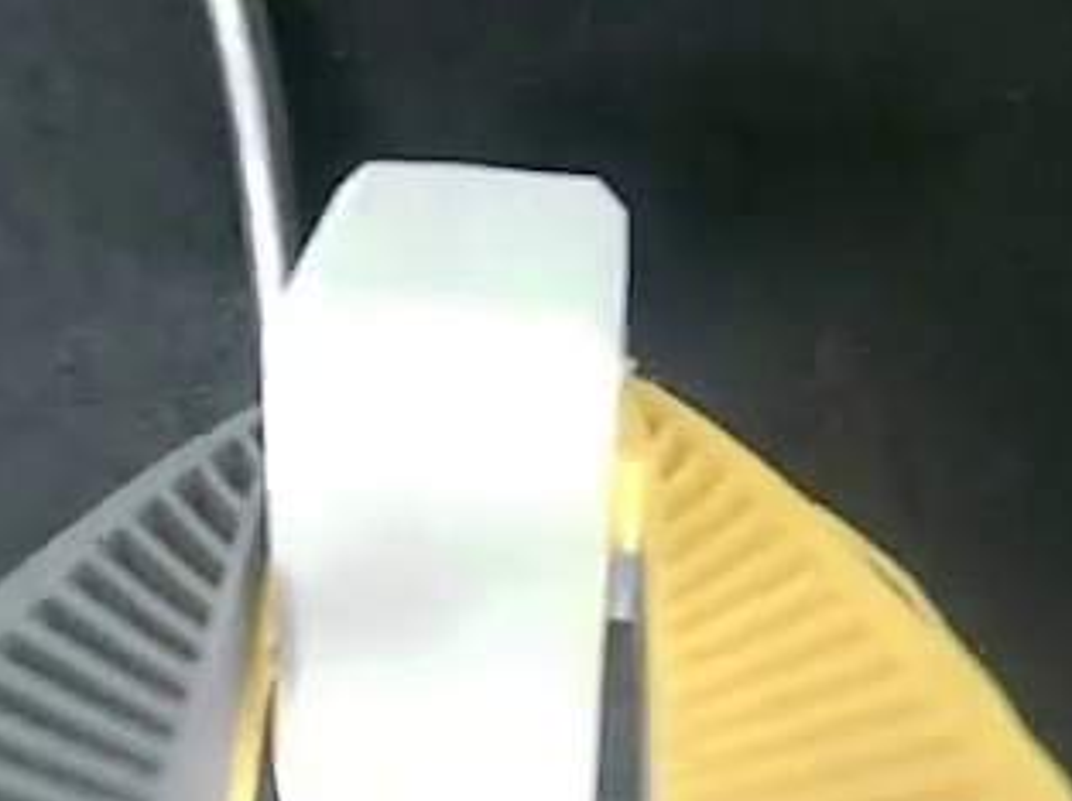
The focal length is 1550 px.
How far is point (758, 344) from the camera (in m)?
0.14
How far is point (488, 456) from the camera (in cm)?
9.8
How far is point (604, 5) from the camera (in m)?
0.13
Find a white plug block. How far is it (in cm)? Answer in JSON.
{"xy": [443, 333], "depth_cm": 9.6}
